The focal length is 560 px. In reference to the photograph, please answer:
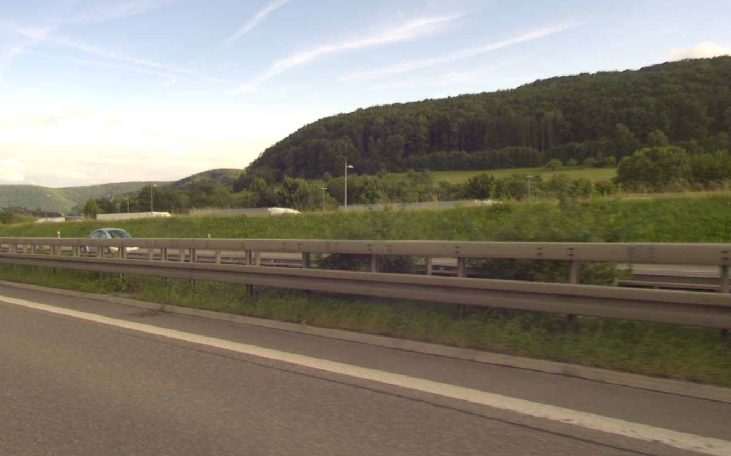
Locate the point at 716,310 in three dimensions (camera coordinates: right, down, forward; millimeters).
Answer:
(3095, 713, 5230)

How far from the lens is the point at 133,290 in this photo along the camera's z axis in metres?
12.0

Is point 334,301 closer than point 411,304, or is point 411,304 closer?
point 411,304

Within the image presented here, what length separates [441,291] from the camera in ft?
22.2

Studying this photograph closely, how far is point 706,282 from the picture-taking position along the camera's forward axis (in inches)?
280

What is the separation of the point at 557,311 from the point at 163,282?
870 centimetres

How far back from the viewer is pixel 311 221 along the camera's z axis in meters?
38.2

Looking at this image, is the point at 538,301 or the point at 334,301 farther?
the point at 334,301

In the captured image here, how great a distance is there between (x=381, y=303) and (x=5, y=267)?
558 inches

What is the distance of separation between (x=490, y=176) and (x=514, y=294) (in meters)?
75.6

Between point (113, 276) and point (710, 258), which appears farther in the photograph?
point (113, 276)

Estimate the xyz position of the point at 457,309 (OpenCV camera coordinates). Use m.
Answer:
(1.13, 0.99, 7.08)

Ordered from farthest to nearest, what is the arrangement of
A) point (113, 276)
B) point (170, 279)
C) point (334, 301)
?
point (113, 276)
point (170, 279)
point (334, 301)

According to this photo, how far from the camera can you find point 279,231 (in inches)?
1521

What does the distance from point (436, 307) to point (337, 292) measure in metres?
1.36

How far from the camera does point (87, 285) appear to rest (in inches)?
484

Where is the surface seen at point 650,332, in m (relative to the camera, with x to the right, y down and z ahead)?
(2.82, 1.02, 5.81)

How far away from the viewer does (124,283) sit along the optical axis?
12.0 meters

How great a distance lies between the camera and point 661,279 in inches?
291

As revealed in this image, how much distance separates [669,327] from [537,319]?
52.1 inches

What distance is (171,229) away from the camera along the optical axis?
46996 millimetres

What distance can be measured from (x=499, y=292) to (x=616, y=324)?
1229 mm

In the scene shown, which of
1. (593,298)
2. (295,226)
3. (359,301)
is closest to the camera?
(593,298)
